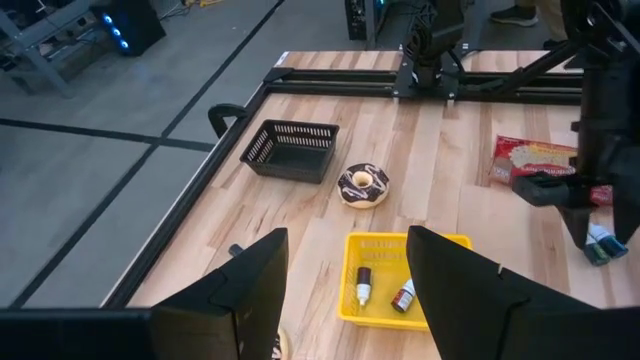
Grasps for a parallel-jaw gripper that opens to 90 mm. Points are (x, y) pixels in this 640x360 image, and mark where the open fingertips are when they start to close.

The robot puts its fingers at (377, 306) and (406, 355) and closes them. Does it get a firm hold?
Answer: Yes

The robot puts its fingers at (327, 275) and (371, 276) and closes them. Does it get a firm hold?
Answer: Yes

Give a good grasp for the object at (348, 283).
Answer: [[337, 281], [376, 282]]

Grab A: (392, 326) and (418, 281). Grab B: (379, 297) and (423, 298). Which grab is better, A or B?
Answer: B

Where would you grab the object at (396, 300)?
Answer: [[392, 293], [416, 313]]

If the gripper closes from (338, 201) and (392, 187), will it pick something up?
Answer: Yes

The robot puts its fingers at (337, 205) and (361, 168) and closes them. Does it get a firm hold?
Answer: Yes

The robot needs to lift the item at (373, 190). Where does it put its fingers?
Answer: [[336, 194], [391, 187]]

